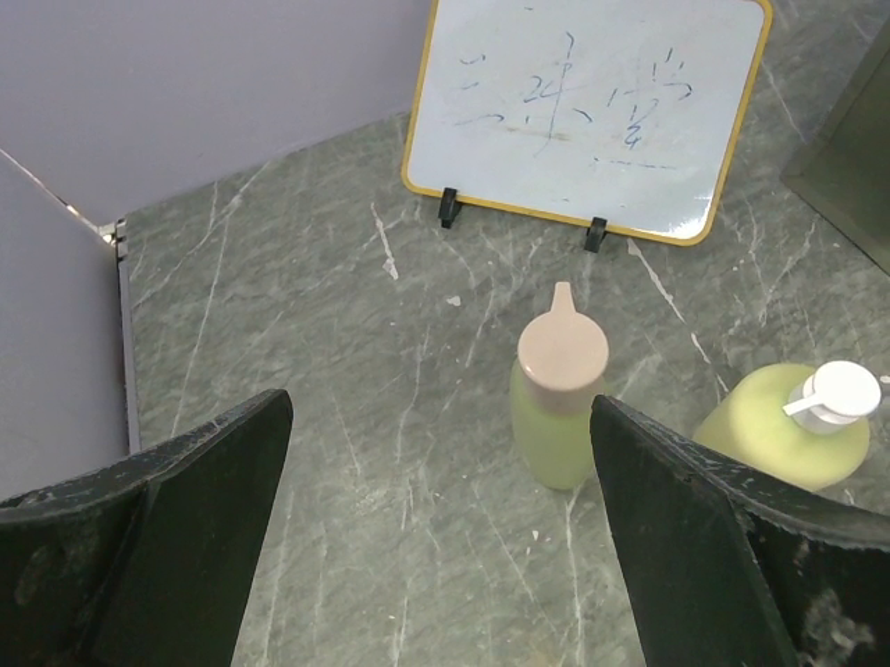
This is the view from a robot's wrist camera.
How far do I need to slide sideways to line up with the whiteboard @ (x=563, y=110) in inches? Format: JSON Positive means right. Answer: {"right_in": 4.1}
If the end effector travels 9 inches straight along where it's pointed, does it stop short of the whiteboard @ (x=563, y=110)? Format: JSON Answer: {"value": true}
